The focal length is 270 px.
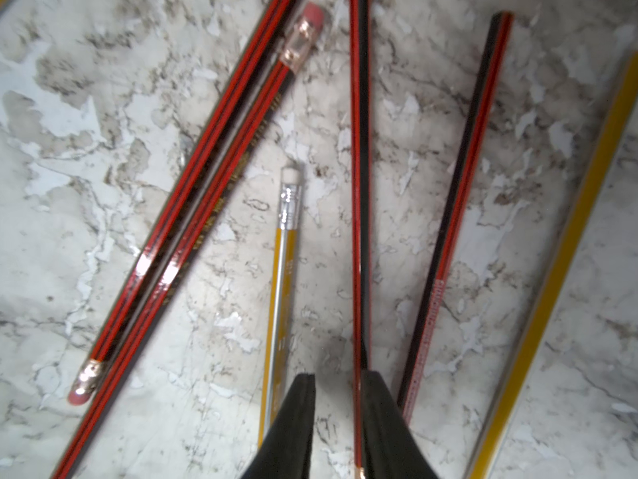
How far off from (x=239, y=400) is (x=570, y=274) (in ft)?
0.458

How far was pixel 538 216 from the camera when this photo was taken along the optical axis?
98 mm

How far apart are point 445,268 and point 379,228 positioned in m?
0.027

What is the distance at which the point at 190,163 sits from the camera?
90 millimetres

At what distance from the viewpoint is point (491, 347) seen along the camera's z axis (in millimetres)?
106

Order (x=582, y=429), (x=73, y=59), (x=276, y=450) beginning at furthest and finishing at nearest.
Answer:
1. (x=582, y=429)
2. (x=73, y=59)
3. (x=276, y=450)

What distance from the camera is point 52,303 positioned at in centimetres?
10.4

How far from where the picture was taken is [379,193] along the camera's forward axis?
97mm

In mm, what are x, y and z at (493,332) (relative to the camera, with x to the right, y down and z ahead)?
(71, 35, 105)

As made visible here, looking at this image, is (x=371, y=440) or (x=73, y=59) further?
(x=73, y=59)

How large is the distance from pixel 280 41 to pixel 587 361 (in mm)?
166

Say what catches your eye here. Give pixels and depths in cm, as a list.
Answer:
- red-and-black pencil [359,187]: 9.3 cm
- white eraser [290,175]: 9.1 cm

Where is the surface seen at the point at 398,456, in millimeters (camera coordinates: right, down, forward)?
(18, 46, 60)

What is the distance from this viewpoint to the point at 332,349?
0.348 feet

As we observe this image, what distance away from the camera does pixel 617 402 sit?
0.361 feet

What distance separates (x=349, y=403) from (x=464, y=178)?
9.2 centimetres

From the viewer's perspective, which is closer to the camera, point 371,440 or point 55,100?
point 371,440

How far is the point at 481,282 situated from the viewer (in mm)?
102
